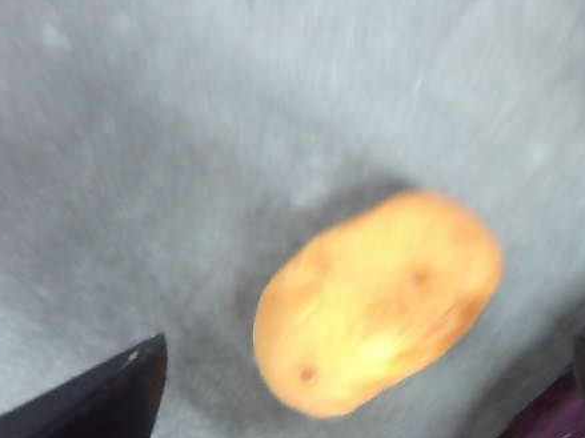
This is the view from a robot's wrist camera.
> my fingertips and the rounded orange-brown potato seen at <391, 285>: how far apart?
About 2.8 in.
